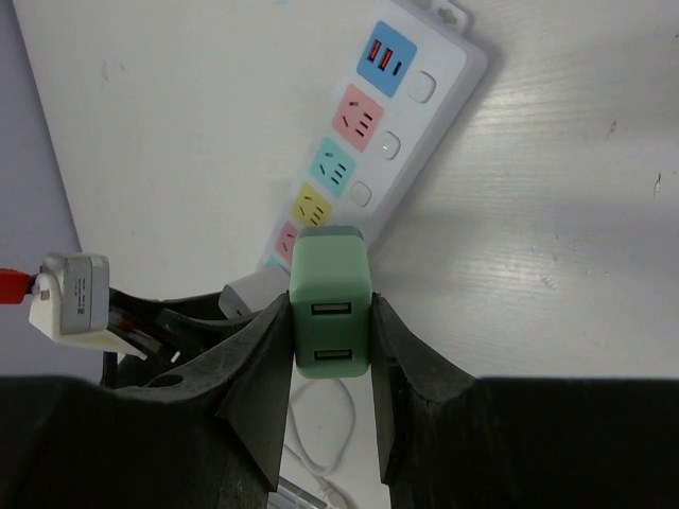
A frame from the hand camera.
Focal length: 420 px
Prompt: Depth ordering question: the green plug at (331, 277) in front of the spot at pixel (376, 108) relative to the camera?
Response: yes

Prompt: Which is at a greater distance from the camera, the spot at pixel (416, 340) or the spot at pixel (338, 185)?
Response: spot at pixel (338, 185)

Prompt: The spot at pixel (67, 344) is how far from the camera (m)? A rough figure will do. Digits only.
Response: 0.23

Prompt: Does the camera see the spot at pixel (204, 54) from a shorter distance than the spot at pixel (644, 217)?
Response: no

Prompt: How far is the spot at pixel (67, 344) to the green plug at (331, 277) (m)? A rough figure will do. Digits only.
Response: 0.18

Prompt: How far is the spot at pixel (122, 130) from me, looking through this camera (m)? A rough figure will do. Digits only.
Response: 0.54

Prompt: Give me the direct distance from the spot at pixel (122, 130) to the spot at pixel (416, 340). In m, please. A rough figure will do. Digits only.
Response: 0.57

Prompt: Length of the straight line joining the spot at pixel (376, 108) and the spot at pixel (204, 54) (m)? A rough figure will do. Digits only.
Response: 0.23

